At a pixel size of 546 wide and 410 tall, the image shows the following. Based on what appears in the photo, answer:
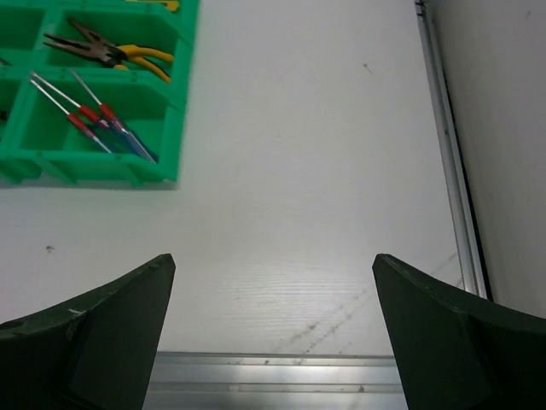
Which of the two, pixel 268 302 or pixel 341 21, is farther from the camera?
pixel 341 21

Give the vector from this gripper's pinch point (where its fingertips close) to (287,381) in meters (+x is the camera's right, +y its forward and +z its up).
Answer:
(0.013, 0.232, -0.175)

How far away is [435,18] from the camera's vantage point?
2.003 ft

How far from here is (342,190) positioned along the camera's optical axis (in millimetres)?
469

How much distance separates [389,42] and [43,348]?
644mm

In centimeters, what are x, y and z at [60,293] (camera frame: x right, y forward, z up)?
(-26.0, 39.7, -10.3)

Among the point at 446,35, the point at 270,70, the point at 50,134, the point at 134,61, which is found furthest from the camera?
the point at 446,35

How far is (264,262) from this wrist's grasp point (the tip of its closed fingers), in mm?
282

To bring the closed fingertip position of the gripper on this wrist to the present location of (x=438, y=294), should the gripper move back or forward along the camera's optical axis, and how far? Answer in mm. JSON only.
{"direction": "back", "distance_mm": 56}

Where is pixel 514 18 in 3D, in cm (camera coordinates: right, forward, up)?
(30.3, 42.4, 24.1)

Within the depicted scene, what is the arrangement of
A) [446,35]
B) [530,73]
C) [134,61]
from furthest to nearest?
[446,35] → [134,61] → [530,73]

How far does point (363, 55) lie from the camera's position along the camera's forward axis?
0.56m

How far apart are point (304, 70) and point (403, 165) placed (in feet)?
0.72

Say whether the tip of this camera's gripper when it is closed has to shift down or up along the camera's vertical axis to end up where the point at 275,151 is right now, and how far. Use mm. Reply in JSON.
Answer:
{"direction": "up", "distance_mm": 103}

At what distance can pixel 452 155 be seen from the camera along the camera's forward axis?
50.4 centimetres

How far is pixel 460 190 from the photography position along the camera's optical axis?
485mm

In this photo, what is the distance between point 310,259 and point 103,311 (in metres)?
0.36

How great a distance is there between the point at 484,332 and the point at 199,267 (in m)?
0.38

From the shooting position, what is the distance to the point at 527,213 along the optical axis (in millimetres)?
394

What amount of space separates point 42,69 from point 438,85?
1.893 feet

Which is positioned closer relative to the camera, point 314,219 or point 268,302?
point 268,302

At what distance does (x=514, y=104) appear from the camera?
0.42 m

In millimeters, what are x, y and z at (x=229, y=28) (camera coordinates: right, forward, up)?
(-81, 560, 300)

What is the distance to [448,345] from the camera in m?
0.09

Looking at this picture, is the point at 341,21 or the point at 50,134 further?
the point at 341,21

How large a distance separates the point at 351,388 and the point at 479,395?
356mm

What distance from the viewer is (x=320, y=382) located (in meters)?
0.38
